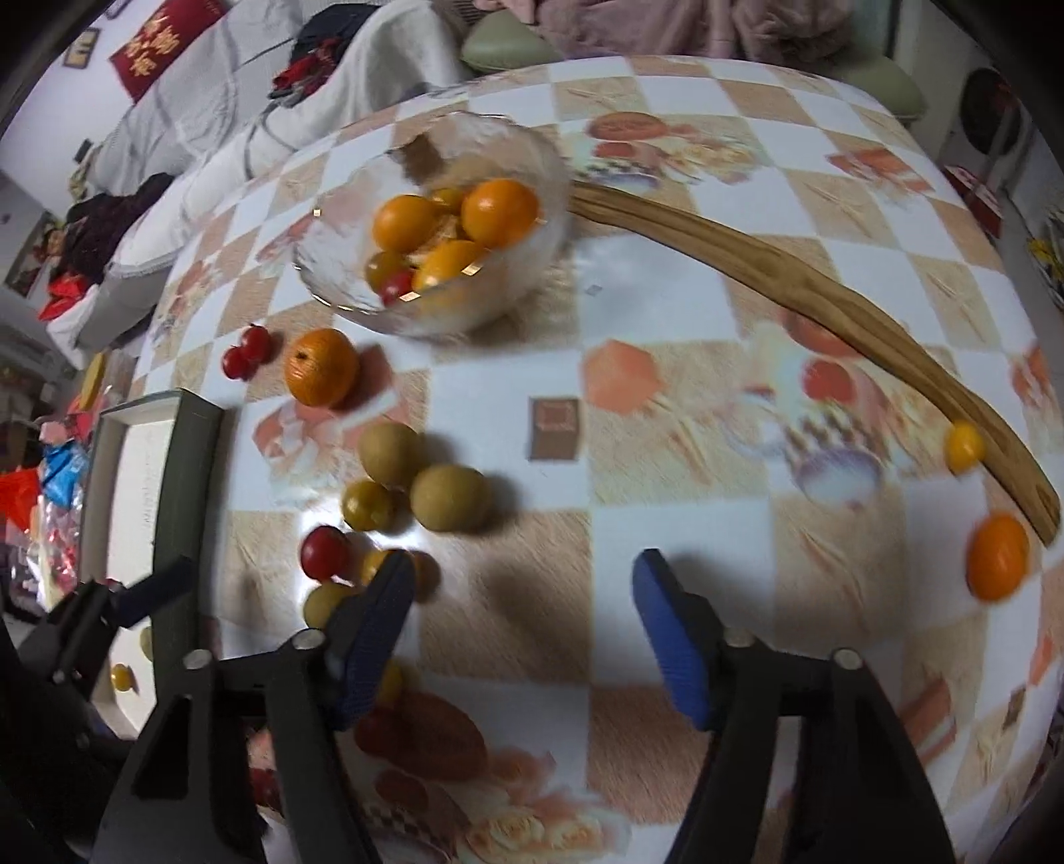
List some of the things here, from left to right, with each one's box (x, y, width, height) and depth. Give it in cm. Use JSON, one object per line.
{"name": "red cherry tomato", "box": [221, 346, 35, 35], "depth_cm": 20.1}
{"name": "red cherry tomato", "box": [241, 325, 32, 39], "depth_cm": 19.7}
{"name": "clear glass bowl", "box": [293, 111, 277, 226], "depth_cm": 17.2}
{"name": "red cherry tomato", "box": [300, 525, 50, 57], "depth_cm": 14.5}
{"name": "red cherry tomato", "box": [354, 708, 50, 52], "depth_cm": 12.1}
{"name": "orange tangerine", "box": [372, 194, 68, 60], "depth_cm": 16.7}
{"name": "yellow cherry tomato", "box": [374, 659, 30, 50], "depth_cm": 12.8}
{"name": "red cherry tomato", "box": [380, 269, 34, 37], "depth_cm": 16.6}
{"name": "orange tangerine", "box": [413, 240, 72, 52], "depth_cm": 14.5}
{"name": "yellow cherry tomato", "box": [430, 187, 36, 28], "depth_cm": 17.5}
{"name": "orange tangerine", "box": [462, 178, 77, 71], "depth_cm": 15.2}
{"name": "red cherry tomato", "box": [802, 360, 53, 45], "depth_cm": 13.1}

